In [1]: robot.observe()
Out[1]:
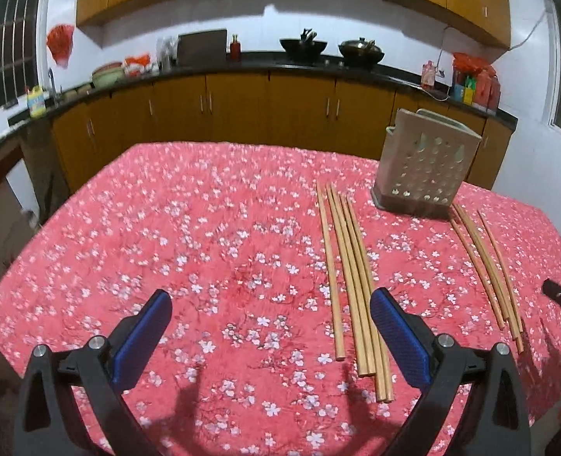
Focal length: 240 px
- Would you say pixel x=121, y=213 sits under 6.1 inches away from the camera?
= No.
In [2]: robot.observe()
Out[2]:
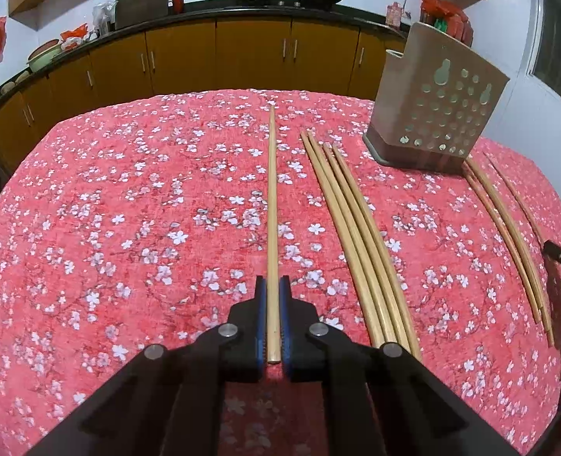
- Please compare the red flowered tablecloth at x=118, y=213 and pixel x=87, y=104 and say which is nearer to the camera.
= red flowered tablecloth at x=118, y=213
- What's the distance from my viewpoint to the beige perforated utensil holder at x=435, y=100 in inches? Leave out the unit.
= 6.1
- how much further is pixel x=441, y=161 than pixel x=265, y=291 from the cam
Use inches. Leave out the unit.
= 4.1
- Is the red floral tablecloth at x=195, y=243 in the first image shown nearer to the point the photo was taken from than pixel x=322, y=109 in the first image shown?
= Yes.
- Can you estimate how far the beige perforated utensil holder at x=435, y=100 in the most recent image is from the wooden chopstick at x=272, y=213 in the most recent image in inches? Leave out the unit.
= 6.8
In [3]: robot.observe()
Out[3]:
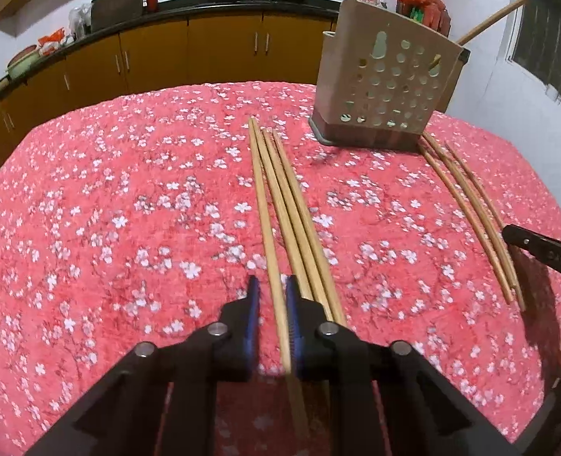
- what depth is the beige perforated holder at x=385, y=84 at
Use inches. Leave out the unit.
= 6.7
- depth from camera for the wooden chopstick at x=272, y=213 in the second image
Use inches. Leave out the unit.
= 6.0
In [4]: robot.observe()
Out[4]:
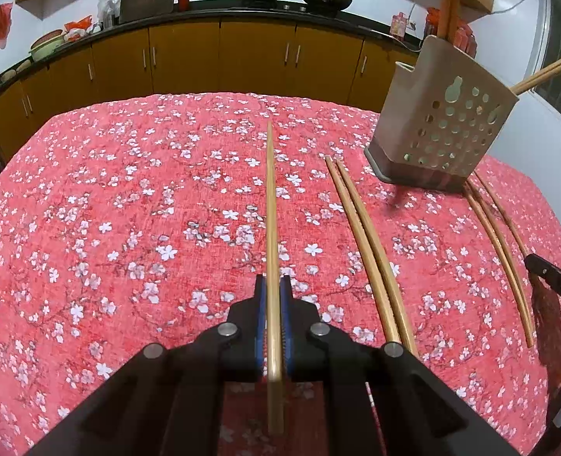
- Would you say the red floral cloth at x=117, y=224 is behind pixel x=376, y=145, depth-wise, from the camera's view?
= No.
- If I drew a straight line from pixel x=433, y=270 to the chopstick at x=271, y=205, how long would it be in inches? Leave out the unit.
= 5.1
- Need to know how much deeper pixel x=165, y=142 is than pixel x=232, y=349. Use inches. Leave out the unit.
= 5.4
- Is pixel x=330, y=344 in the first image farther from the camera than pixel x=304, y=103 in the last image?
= No.
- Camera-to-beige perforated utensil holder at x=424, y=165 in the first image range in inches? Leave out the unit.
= 10.4
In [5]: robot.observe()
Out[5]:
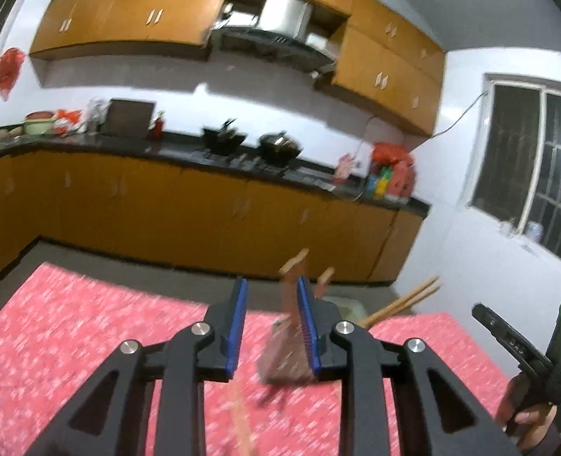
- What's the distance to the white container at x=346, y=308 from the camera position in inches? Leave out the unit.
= 13.5
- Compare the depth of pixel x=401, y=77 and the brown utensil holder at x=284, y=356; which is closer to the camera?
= brown utensil holder at x=284, y=356
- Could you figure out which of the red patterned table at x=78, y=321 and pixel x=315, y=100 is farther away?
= pixel x=315, y=100
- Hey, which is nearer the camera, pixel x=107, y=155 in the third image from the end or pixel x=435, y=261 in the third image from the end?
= pixel x=435, y=261 in the third image from the end
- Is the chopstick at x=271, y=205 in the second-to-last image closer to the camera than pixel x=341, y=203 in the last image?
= Yes.
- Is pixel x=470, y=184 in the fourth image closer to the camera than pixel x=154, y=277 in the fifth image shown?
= Yes.
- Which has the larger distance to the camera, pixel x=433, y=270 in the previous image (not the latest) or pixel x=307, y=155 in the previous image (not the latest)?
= pixel x=307, y=155 in the previous image (not the latest)
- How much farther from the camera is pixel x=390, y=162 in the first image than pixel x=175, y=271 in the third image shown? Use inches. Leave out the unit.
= 5.8
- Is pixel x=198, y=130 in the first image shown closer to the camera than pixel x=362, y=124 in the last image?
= Yes.
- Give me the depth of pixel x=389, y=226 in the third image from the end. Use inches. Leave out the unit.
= 6.5
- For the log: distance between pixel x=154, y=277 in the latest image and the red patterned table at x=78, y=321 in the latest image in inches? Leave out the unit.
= 46.0
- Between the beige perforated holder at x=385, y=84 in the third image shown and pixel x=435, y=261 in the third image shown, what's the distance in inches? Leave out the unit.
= 6.1
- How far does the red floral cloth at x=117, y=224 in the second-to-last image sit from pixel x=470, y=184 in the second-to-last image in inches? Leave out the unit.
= 15.3
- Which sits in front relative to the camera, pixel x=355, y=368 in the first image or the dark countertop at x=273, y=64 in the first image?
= pixel x=355, y=368 in the first image
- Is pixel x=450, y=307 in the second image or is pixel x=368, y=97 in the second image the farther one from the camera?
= pixel x=368, y=97 in the second image
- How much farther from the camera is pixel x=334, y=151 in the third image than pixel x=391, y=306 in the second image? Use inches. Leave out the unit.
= 3.7
